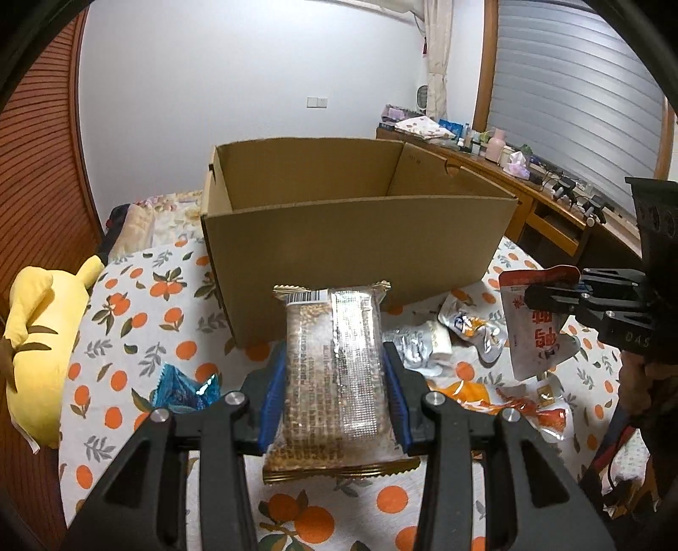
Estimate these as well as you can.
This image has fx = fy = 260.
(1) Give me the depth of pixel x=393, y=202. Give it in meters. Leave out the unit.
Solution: 0.17
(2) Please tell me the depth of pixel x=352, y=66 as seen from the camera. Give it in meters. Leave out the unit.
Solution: 1.60
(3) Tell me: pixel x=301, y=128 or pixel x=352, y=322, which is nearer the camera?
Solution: pixel x=352, y=322
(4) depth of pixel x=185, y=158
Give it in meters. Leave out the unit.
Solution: 1.56
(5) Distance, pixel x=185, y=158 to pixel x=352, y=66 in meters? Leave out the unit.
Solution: 1.51
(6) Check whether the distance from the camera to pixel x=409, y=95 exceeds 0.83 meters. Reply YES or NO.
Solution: YES
